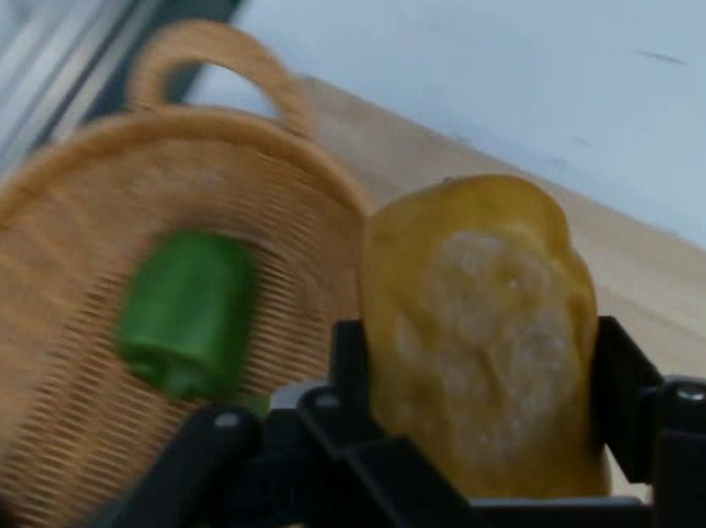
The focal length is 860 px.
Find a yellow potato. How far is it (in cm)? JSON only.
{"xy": [487, 315], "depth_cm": 15.9}
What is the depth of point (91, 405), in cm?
48.0
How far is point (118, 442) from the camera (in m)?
0.467
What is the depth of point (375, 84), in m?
0.583
